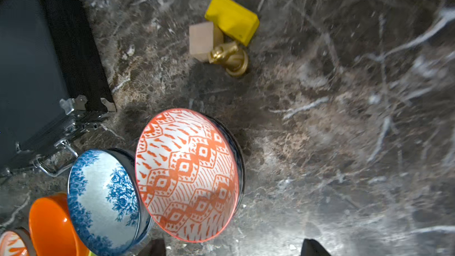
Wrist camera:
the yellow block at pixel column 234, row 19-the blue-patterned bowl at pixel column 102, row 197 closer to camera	yellow block
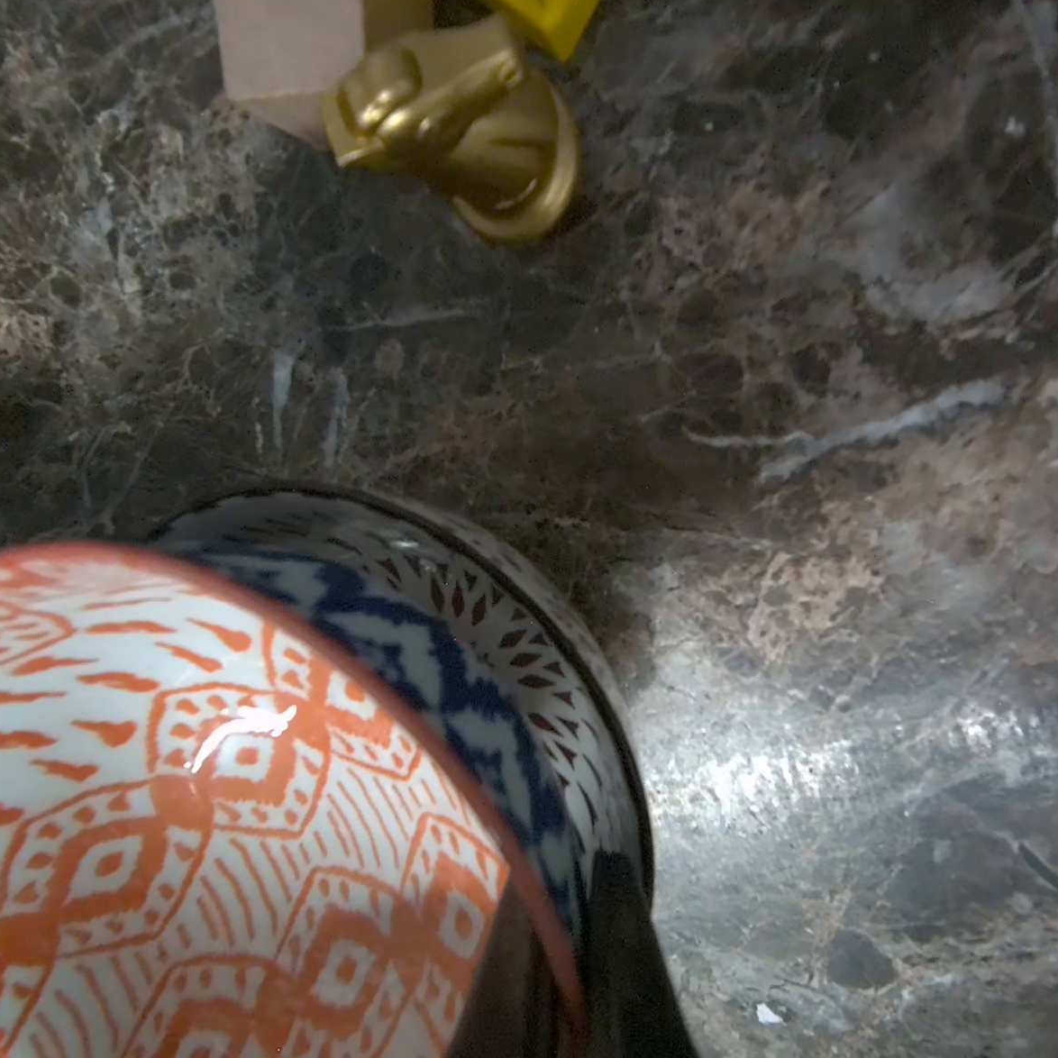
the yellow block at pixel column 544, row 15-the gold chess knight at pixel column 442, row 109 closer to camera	gold chess knight
